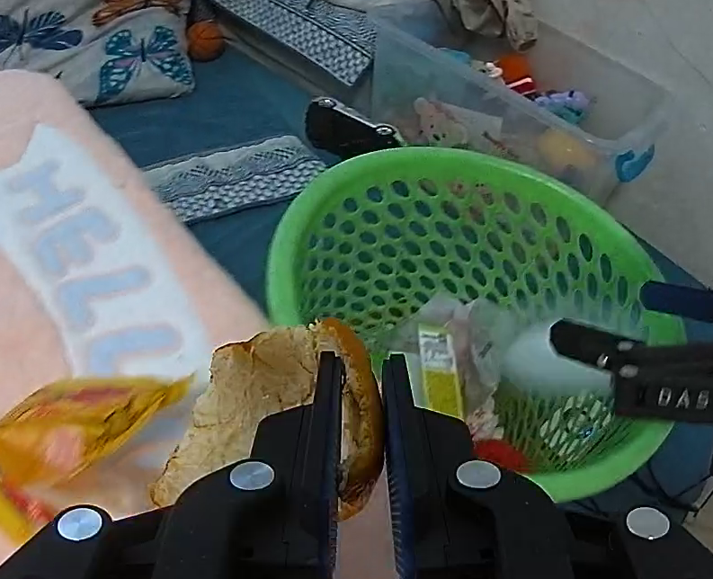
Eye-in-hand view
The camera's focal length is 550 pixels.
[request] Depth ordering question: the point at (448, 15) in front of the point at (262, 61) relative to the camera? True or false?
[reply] true
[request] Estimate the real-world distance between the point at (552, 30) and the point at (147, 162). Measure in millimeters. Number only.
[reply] 724
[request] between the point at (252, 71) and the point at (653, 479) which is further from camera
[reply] point at (252, 71)
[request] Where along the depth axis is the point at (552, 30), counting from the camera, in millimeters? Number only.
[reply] 837
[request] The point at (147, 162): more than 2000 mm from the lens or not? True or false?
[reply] false
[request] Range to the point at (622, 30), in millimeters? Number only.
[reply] 755
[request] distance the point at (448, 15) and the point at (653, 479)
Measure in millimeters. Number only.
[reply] 791
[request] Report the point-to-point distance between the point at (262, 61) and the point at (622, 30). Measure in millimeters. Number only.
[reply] 736
